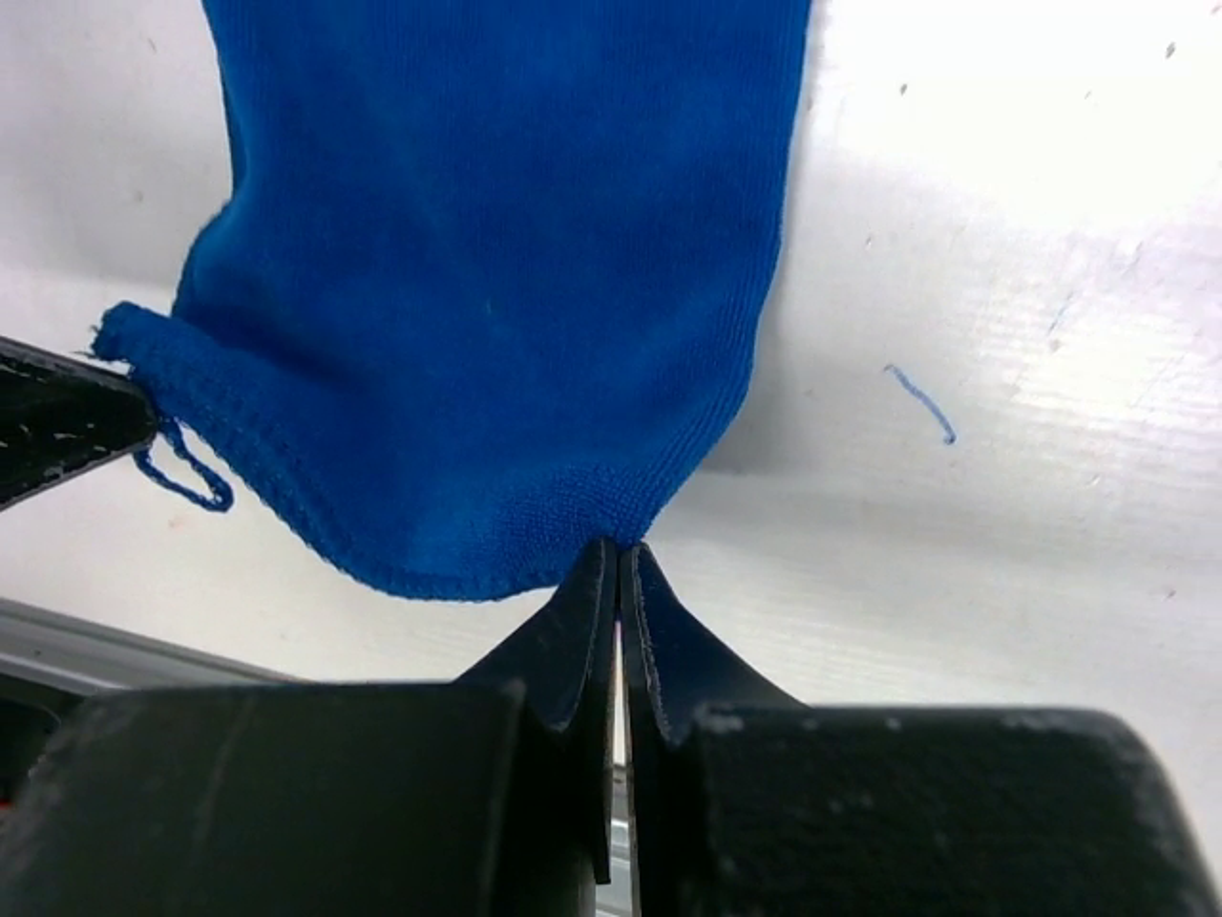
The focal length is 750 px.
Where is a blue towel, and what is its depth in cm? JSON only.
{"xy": [461, 333], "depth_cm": 18.7}
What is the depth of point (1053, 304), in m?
0.157
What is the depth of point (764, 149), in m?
0.159
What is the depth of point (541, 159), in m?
0.169
